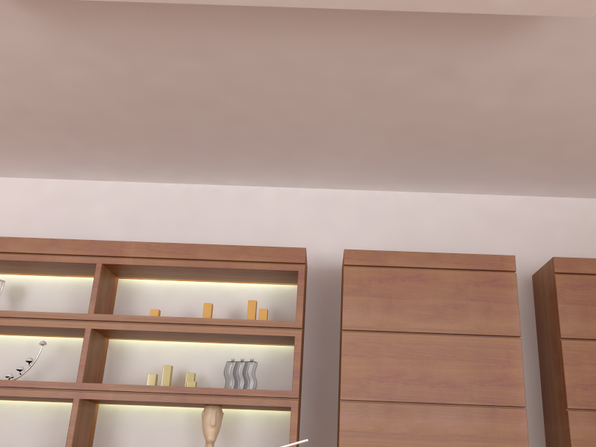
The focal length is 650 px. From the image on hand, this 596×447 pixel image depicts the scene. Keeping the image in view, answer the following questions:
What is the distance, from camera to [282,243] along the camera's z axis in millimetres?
3837

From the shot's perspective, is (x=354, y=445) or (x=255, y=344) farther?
(x=255, y=344)

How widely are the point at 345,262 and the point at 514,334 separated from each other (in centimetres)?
92

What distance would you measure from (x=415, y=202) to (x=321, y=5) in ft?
6.43

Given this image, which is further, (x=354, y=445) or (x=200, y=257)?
(x=200, y=257)

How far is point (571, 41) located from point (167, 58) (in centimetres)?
162

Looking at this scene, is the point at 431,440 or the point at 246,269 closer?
the point at 431,440

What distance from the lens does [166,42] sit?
263cm

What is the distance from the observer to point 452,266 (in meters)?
3.37

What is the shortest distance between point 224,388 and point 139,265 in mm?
785

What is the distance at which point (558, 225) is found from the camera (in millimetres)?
3819

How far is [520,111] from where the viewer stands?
2.97 m

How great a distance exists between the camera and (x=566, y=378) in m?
3.16

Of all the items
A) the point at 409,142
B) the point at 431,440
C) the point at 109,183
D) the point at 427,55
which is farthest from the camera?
the point at 109,183

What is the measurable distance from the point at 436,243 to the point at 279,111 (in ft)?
4.34

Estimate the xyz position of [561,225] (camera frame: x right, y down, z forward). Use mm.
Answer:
(1567, 13, 3820)

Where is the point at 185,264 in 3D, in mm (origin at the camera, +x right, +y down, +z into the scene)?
(-586, 214, 3424)

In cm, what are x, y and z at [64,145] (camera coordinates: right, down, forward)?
(-126, -42, 357)

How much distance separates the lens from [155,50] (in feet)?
8.80

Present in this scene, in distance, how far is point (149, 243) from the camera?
3470 millimetres

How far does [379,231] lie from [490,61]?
57.1 inches

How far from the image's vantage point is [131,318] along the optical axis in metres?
3.33

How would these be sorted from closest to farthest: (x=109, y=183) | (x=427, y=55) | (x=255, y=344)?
(x=427, y=55), (x=255, y=344), (x=109, y=183)
